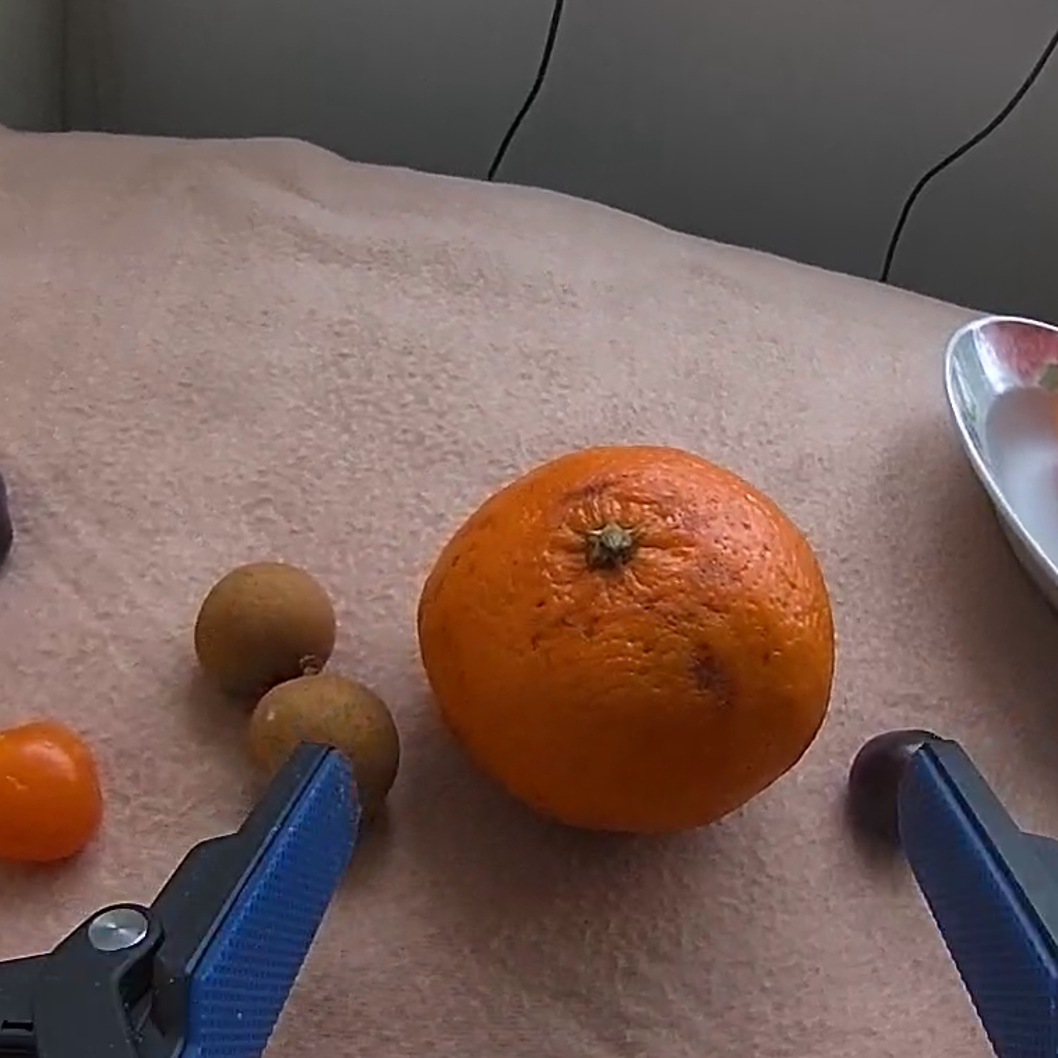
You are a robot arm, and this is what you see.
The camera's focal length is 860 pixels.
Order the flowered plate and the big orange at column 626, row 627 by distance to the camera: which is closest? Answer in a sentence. The big orange is nearer.
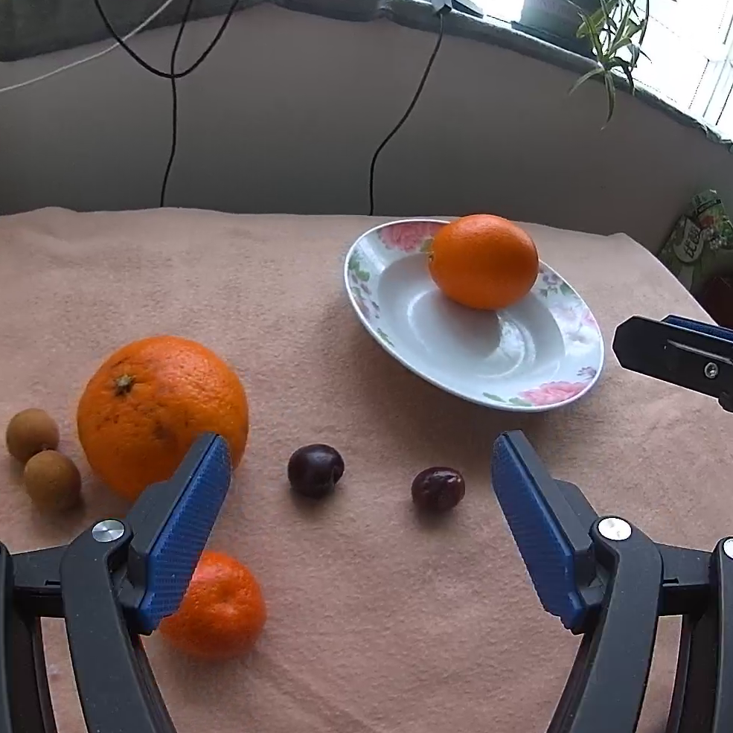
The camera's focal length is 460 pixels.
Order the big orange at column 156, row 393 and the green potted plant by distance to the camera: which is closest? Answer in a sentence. The big orange is nearer.
